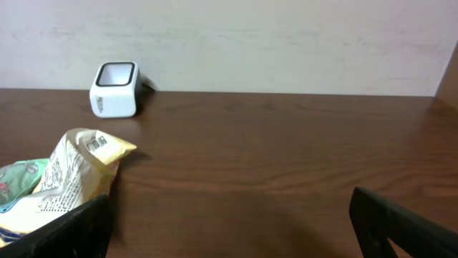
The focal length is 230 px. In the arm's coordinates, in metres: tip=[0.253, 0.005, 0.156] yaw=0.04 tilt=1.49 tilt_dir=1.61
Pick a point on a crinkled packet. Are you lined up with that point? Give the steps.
Crinkled packet: pixel (81, 168)
Going straight down, the gripper lands: below the image
Offset right in the image ~ -0.158 m
Offset up in the image ~ 0.130 m
Image right, in the arm's axes = (cos(yaw), sin(yaw)) = (cos(0.04), sin(0.04)) = (0.999, 0.040)
Image up, in the arm's axes = (-sin(yaw), cos(yaw)) = (-0.040, 0.999)
Move = offset right * image right + offset up * image up = -0.158 * (0.999, 0.040) + 0.130 * (-0.040, 0.999) = (-0.163, 0.124) m
Target = tip + move = (0.253, 0.005) + (-0.163, 0.124) = (0.090, 0.129) m
Length of the move = sqrt((-0.163)**2 + 0.124**2) = 0.205 m
Lined up (within 0.02 m)? 0.205 >= 0.02, so no
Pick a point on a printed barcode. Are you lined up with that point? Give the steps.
Printed barcode: pixel (96, 143)
Going straight down, the gripper lands: below the image
Offset right in the image ~ -0.180 m
Offset up in the image ~ 0.199 m
Image right, in the arm's axes = (cos(yaw), sin(yaw)) = (cos(0.04), sin(0.04)) = (0.999, 0.040)
Image up, in the arm's axes = (-sin(yaw), cos(yaw)) = (-0.040, 0.999)
Move = offset right * image right + offset up * image up = -0.180 * (0.999, 0.040) + 0.199 * (-0.040, 0.999) = (-0.188, 0.192) m
Target = tip + move = (0.253, 0.005) + (-0.188, 0.192) = (0.065, 0.197) m
Length of the move = sqrt((-0.188)**2 + 0.192**2) = 0.269 m
Lined up (within 0.02 m)? 0.269 >= 0.02, so no
